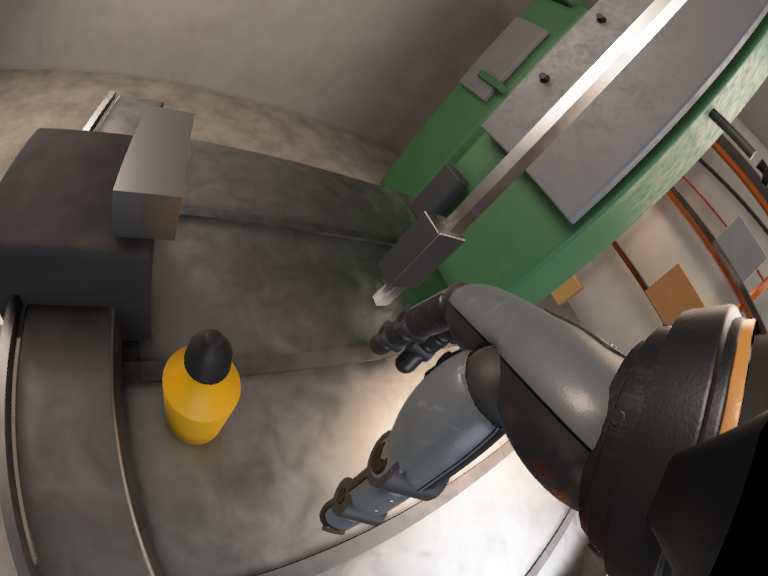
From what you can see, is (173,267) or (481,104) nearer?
(173,267)

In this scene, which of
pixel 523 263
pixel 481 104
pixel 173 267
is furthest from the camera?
pixel 481 104

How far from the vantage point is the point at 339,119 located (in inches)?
137.67

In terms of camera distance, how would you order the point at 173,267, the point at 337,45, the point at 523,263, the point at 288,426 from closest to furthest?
the point at 288,426
the point at 173,267
the point at 523,263
the point at 337,45

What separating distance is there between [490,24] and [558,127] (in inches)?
163.18

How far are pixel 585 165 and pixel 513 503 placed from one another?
666mm

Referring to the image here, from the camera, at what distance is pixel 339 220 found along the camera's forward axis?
696 millimetres

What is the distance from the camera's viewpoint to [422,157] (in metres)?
2.79

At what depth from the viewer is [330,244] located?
2.051 feet

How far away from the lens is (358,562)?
0.28 meters

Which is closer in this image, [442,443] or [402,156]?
[442,443]

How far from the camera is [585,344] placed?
0.214 ft

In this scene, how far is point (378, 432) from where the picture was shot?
0.42 metres

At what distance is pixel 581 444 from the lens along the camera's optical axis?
4.8 cm

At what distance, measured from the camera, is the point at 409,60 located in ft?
10.08

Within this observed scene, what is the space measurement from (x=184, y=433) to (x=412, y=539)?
1.066 ft

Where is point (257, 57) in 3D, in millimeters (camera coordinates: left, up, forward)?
(1290, 2351, 2423)

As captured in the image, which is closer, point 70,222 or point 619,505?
point 619,505

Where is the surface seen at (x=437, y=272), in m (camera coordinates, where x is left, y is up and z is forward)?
(-0.140, 0.040, 0.812)

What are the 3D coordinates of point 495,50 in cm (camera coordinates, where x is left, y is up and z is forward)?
(-96.9, 206.4, 206.7)

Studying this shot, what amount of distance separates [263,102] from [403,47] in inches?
67.85

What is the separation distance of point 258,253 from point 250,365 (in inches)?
8.18

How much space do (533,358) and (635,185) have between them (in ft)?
2.15
